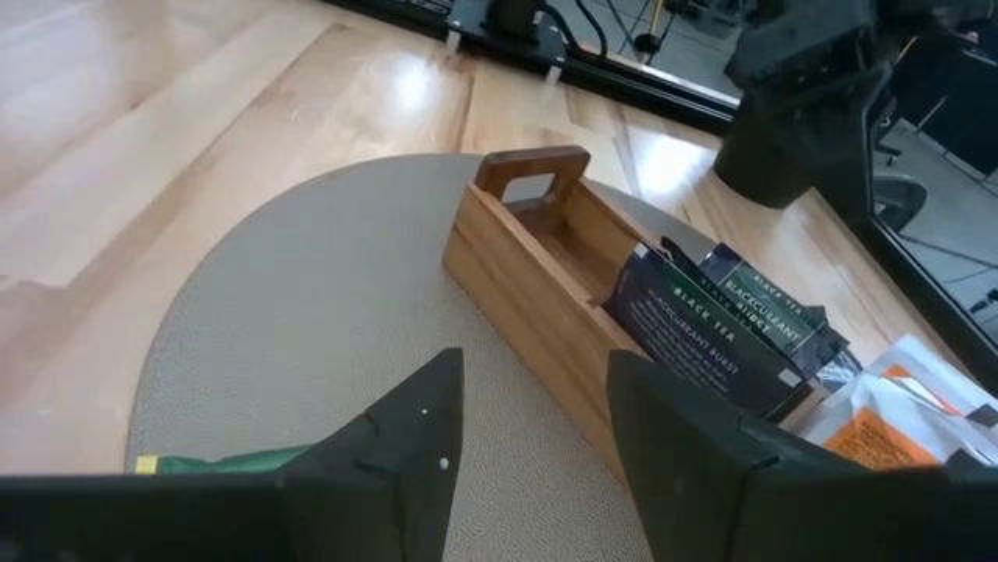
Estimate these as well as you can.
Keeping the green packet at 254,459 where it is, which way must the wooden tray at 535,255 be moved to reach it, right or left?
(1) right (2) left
(2) left
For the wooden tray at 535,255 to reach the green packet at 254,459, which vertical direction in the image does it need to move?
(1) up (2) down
(2) down
